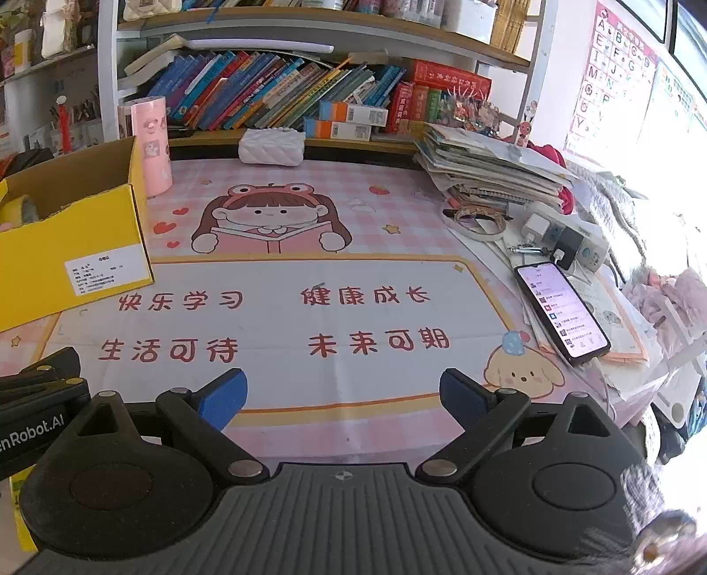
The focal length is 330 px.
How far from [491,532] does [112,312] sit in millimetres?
354

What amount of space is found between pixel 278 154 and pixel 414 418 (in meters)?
0.516

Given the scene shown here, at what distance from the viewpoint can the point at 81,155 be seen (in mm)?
328

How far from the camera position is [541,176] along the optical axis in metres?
0.495

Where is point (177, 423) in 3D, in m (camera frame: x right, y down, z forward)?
(-0.040, 0.032, 0.070)

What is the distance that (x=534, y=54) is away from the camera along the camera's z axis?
19.84 inches

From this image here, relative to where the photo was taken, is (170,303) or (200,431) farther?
(170,303)

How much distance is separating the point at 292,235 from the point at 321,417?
0.252 meters

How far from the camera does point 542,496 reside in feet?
0.140

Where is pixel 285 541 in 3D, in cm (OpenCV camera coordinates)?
(-0.8, 3.7, 3.9)

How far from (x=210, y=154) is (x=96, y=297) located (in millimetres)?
472

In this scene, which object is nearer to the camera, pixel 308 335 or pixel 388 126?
pixel 308 335

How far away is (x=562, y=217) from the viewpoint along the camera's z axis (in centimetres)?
47.1

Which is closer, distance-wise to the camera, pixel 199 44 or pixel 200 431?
pixel 200 431

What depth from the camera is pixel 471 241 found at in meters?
0.468

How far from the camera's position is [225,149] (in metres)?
0.638

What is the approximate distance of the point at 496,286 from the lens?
1.284ft
